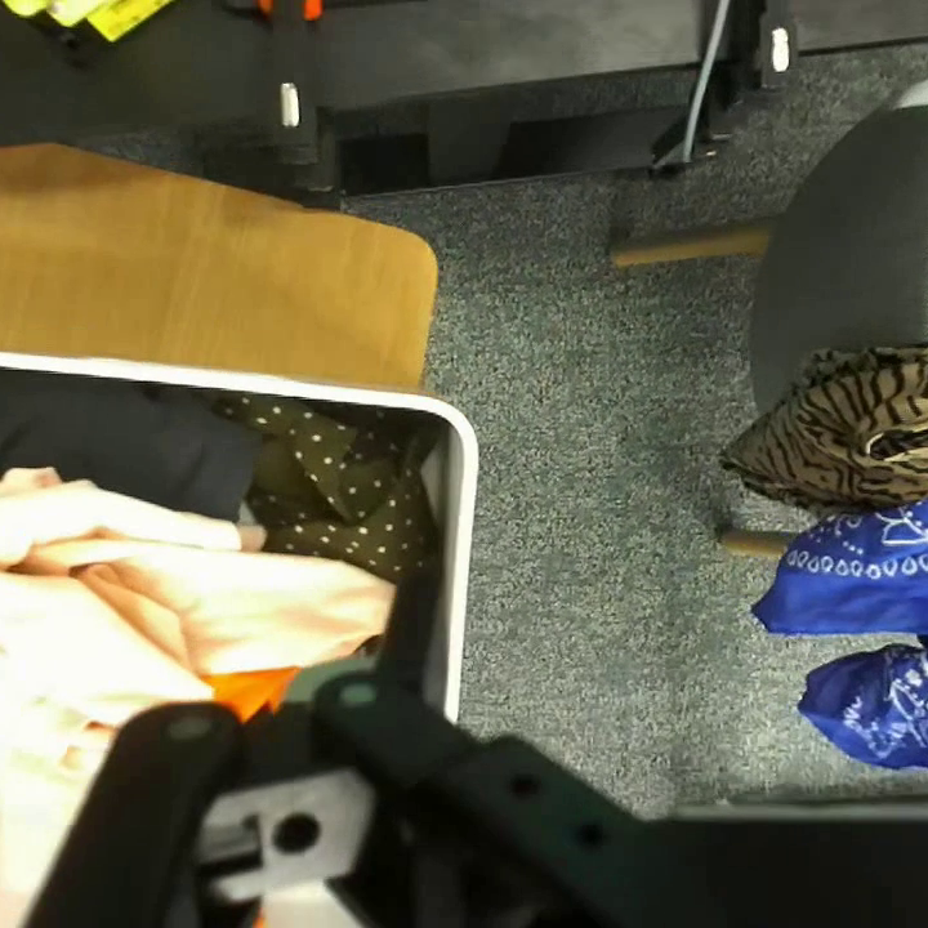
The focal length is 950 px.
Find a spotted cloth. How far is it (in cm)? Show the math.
Pixel: (866, 446)
Endpoints: (854, 352), (906, 502)
Span in the image = √((906 - 854)² + (502 - 352)²) = 159 px
Actual span ≈ 8.8 cm
Distance from the camera = focal length × actual span / span in the image = 950 × 8.8 / 159 = 52.6 cm
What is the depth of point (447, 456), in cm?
50.8
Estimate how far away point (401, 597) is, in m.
0.14
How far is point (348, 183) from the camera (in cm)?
116.9
